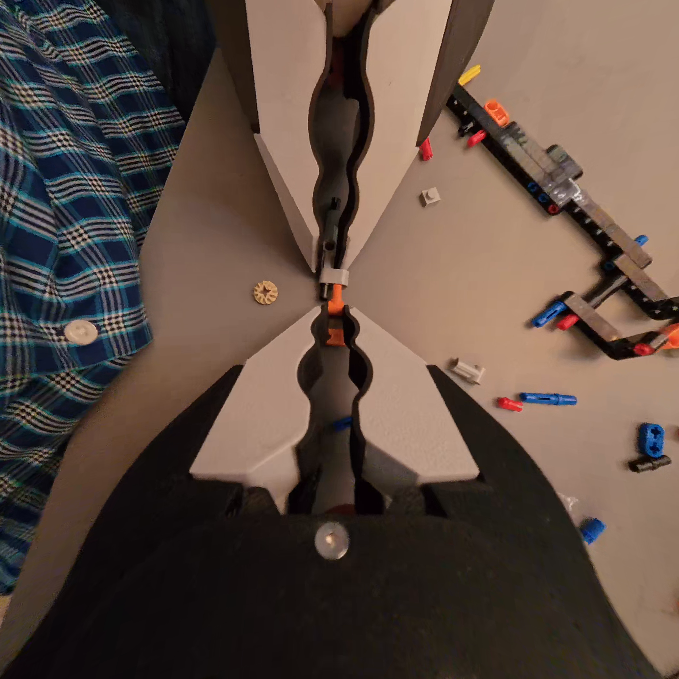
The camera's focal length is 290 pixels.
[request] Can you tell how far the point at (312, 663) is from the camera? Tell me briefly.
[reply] I'd estimate 3.8 centimeters.
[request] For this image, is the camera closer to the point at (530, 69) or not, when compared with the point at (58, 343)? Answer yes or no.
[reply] No.
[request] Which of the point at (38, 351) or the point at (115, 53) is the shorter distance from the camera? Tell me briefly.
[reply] The point at (38, 351), it seems.
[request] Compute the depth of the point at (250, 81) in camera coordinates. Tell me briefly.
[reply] 9.8 centimeters.
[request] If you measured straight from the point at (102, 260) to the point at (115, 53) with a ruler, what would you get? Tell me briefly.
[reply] Roughly 15.2 centimeters in a straight line.
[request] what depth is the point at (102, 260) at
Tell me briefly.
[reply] I'd say 12.3 centimeters.
